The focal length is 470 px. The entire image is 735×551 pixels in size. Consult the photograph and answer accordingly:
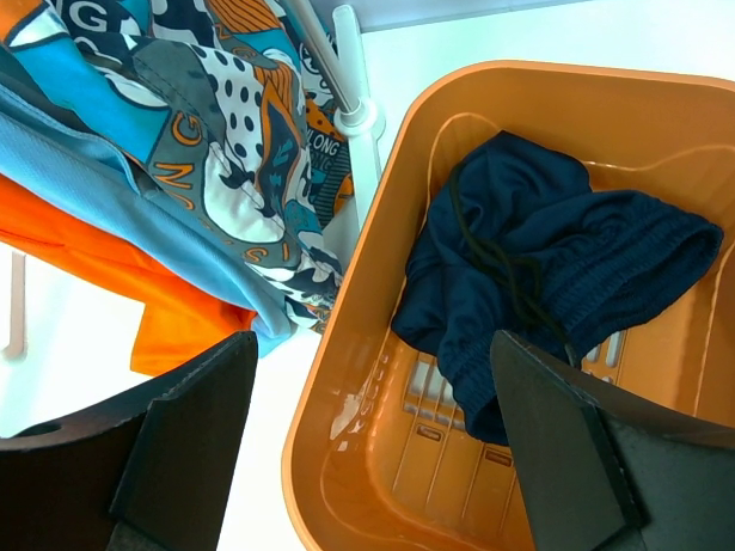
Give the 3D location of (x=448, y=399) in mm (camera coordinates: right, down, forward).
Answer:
(76, 116, 435)

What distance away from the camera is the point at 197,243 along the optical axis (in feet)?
1.12

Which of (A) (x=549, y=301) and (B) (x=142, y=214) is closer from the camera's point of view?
(B) (x=142, y=214)

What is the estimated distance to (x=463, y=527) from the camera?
39.4 centimetres

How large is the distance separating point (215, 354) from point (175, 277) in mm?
293

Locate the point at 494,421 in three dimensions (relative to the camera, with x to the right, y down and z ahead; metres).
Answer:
(0.095, 0.110, 0.348)

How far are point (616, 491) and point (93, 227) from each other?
0.34 m

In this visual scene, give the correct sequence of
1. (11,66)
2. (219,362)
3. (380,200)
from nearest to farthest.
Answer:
1. (219,362)
2. (11,66)
3. (380,200)

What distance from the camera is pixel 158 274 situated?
1.226 ft

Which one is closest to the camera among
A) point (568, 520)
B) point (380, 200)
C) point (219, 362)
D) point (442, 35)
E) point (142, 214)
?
point (568, 520)

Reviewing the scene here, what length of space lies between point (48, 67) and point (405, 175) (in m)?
0.25

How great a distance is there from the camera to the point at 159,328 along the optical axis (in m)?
0.56

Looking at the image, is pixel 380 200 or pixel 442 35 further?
pixel 442 35

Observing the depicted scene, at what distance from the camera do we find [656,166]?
394 mm

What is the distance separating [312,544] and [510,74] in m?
0.36

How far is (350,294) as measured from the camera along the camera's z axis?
0.34 metres

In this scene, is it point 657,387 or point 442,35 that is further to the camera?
point 442,35

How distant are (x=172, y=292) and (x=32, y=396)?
35.0cm

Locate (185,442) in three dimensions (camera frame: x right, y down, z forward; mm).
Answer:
(-37, 34, 96)

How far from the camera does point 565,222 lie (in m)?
0.38

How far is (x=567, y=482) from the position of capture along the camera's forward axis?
91 millimetres

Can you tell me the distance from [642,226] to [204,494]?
39.8 cm

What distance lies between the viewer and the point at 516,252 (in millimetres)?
378
